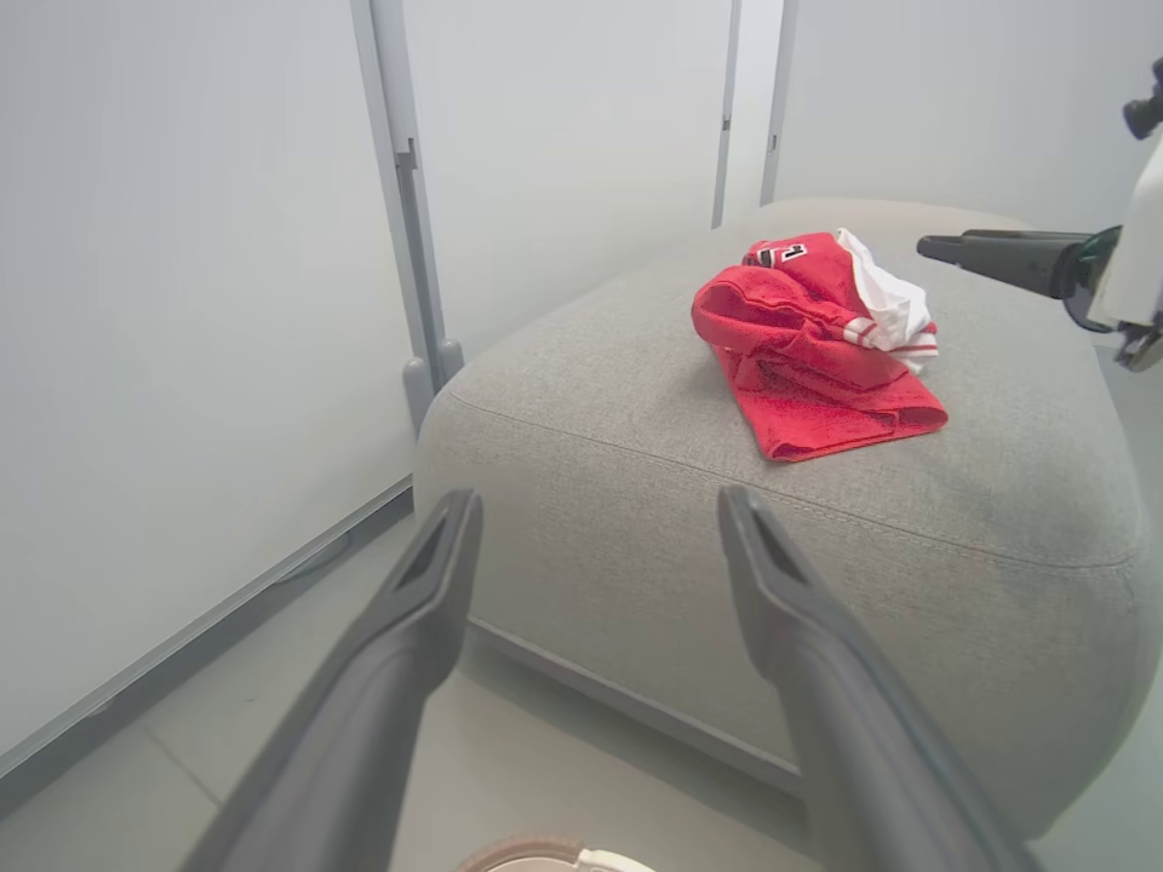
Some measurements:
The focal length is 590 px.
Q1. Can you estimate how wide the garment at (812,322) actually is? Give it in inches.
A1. 5.6

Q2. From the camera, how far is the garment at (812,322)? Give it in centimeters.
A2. 39.0

